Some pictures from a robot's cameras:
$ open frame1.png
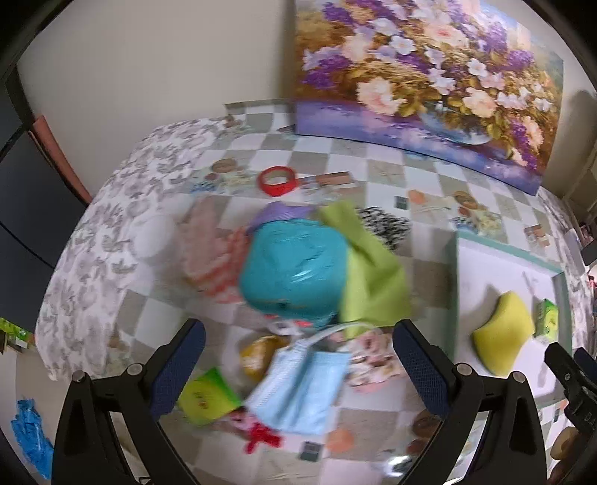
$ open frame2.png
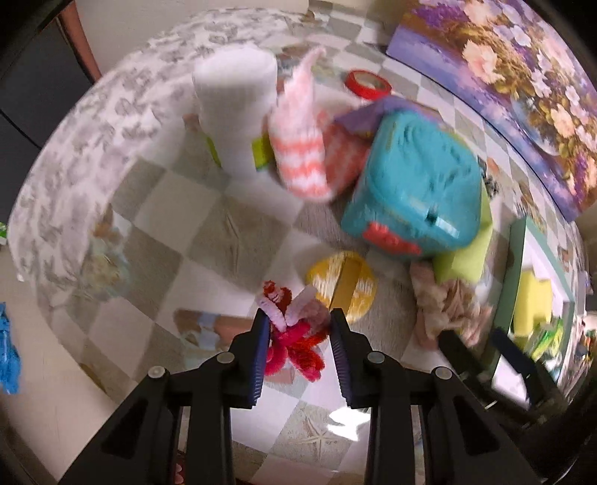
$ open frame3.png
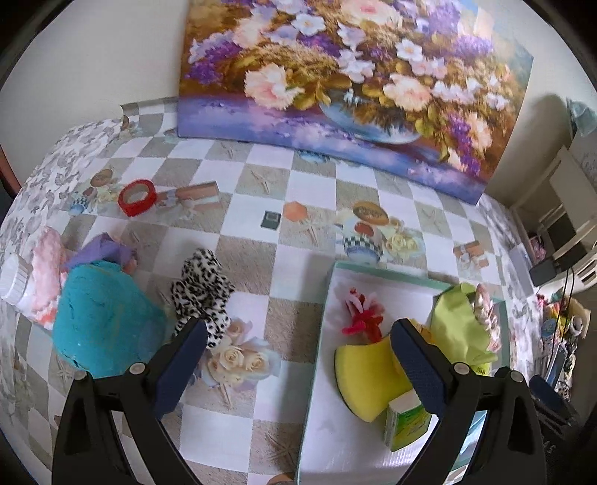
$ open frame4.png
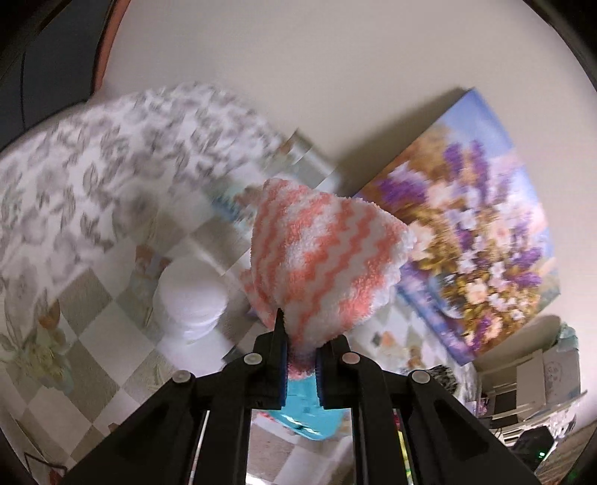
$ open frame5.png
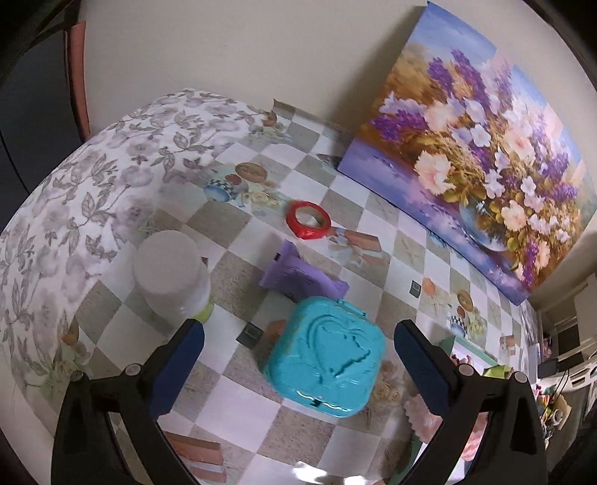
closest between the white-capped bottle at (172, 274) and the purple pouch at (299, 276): white-capped bottle
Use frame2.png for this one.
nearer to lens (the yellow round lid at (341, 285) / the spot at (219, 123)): spot at (219, 123)
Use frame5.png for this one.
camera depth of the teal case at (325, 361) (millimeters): 145
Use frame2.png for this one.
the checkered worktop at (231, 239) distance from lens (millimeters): 176
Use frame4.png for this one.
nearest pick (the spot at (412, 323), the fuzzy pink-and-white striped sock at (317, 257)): fuzzy pink-and-white striped sock at (317, 257)
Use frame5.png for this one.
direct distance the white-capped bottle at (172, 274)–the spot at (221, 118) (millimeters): 402
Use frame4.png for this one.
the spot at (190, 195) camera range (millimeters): 287
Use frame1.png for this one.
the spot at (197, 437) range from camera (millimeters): 176
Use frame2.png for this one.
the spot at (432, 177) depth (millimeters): 104
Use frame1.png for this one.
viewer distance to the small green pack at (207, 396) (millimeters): 182
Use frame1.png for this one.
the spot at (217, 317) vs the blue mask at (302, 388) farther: spot at (217, 317)
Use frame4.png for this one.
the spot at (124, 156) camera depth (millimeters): 245
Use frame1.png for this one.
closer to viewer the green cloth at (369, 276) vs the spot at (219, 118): green cloth at (369, 276)
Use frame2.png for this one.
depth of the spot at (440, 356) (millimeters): 171
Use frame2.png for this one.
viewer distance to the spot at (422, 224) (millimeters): 106
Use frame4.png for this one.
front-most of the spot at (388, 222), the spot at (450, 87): spot at (388, 222)
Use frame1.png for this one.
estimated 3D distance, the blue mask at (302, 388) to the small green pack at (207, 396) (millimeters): 95
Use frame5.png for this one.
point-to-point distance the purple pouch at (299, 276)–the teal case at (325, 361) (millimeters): 100
